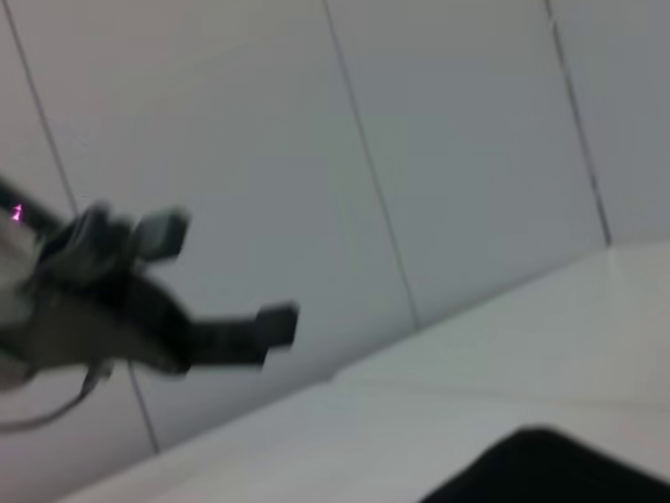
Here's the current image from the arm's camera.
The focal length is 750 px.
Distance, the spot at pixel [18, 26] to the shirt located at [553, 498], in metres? 0.706 m
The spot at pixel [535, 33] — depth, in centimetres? 121.9 cm
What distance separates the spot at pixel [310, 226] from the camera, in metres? 0.991 m
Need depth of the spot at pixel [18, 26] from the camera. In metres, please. 0.815 m
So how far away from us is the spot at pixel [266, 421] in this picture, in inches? 32.2 in
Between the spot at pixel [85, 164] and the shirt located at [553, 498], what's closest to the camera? the shirt located at [553, 498]
